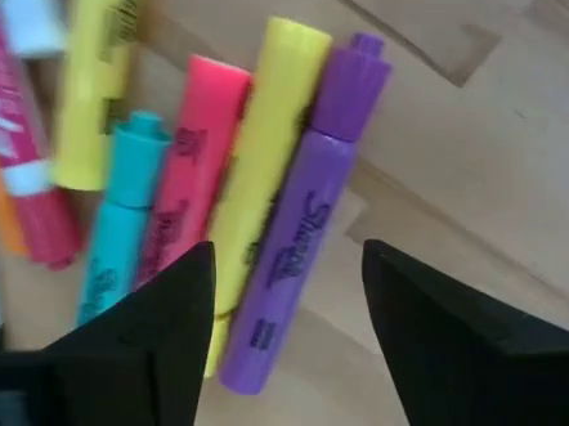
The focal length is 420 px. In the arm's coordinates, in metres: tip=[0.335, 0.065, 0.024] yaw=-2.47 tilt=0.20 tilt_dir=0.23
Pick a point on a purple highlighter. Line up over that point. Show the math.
Purple highlighter: pixel (298, 207)
Going straight down, the gripper lands at: (302, 237)
Gap right in the picture ≈ -0.002 m
Gap up in the picture ≈ 0.009 m
Picture right, in the arm's axes = (cos(yaw), sin(yaw)) = (cos(-2.47), sin(-2.47)) = (-0.783, -0.622)
Picture up, in the arm's axes = (-sin(yaw), cos(yaw)) = (0.622, -0.783)
Move = gap right × picture right + gap up × picture up = -0.002 × (-0.783, -0.622) + 0.009 × (0.622, -0.783) = (0.007, -0.006) m
Target = tip + move = (0.335, 0.065) + (0.007, -0.006) = (0.342, 0.059) m
Length of the move = √(0.007² + (-0.006)²) = 0.009 m
Lined up to begin with (within 0.02 m)? 0.009 < 0.02, so yes
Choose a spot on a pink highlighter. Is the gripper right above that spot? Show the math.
Pink highlighter: pixel (191, 156)
Going straight down, the gripper lands at: (302, 237)
Gap right in the picture ≈ -0.034 m
Gap up in the picture ≈ 0.023 m
Picture right, in the arm's axes = (cos(yaw), sin(yaw)) = (cos(-2.47), sin(-2.47)) = (-0.783, -0.622)
Picture up, in the arm's axes = (-sin(yaw), cos(yaw)) = (0.622, -0.783)
Move = gap right × picture right + gap up × picture up = -0.034 × (-0.783, -0.622) + 0.023 × (0.622, -0.783) = (0.041, 0.003) m
Target = tip + move = (0.335, 0.065) + (0.041, 0.003) = (0.376, 0.068) m
Length of the move = √(0.041² + 0.003²) = 0.041 m
Lined up (within 0.02 m)? 0.041 ≥ 0.02, so no
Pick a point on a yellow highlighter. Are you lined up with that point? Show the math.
Yellow highlighter: pixel (267, 156)
Going straight down, the gripper lands at: (302, 237)
Gap right in the picture ≈ -0.011 m
Gap up in the picture ≈ 0.024 m
Picture right, in the arm's axes = (cos(yaw), sin(yaw)) = (cos(-2.47), sin(-2.47)) = (-0.783, -0.622)
Picture up, in the arm's axes = (-sin(yaw), cos(yaw)) = (0.622, -0.783)
Move = gap right × picture right + gap up × picture up = -0.011 × (-0.783, -0.622) + 0.024 × (0.622, -0.783) = (0.024, -0.012) m
Target = tip + move = (0.335, 0.065) + (0.024, -0.012) = (0.359, 0.053) m
Length of the move = √(0.024² + (-0.012)²) = 0.027 m
Lined up (within 0.02 m)? 0.027 ≥ 0.02, so no
